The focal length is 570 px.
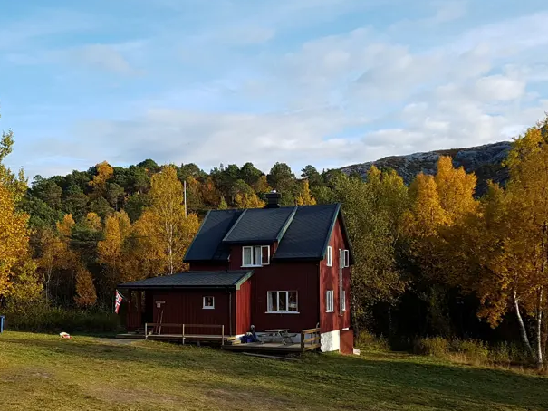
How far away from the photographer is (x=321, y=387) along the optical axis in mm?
22232

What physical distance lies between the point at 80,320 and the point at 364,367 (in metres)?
28.0

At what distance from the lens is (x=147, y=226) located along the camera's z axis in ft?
199

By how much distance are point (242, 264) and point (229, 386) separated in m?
15.4

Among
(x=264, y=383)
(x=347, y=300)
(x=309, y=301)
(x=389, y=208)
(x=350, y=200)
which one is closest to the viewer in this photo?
(x=264, y=383)

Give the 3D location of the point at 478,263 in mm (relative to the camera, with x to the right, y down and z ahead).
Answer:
(14572, 4306, 42783)

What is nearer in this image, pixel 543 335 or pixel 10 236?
pixel 10 236

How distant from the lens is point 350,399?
67.0 feet

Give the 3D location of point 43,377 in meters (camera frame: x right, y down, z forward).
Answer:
(-7.95, 5.96, 18.79)

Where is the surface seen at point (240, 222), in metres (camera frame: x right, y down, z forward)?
(-2.27, 1.16, 38.26)

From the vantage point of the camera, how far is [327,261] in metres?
35.8

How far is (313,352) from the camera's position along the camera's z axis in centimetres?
3155

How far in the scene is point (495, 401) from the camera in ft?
73.6

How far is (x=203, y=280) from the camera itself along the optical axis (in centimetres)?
3380

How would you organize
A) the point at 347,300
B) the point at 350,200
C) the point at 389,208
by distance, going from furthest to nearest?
the point at 389,208 → the point at 350,200 → the point at 347,300

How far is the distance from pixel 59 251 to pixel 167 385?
51.1 metres

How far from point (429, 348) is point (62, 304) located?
47.3m

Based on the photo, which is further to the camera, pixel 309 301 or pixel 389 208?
pixel 389 208

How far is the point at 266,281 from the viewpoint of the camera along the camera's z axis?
1388 inches

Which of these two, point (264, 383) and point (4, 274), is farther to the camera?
point (264, 383)

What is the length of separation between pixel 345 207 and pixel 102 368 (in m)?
29.2

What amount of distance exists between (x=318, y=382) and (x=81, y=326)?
29.0 metres

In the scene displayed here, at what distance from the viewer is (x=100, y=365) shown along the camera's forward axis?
22.5 meters
